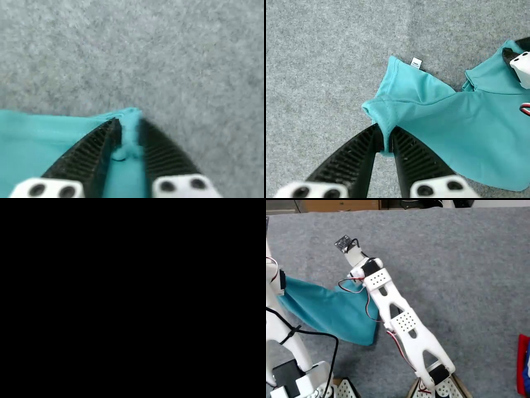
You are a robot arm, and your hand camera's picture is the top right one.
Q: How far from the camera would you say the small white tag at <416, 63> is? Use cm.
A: 30.9 cm
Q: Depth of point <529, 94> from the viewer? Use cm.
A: 25.3 cm
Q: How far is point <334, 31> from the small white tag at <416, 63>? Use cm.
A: 16.5 cm
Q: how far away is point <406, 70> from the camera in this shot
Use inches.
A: 11.3 in
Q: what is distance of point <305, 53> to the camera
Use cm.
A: 35.6 cm
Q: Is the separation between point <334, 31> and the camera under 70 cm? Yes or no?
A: Yes
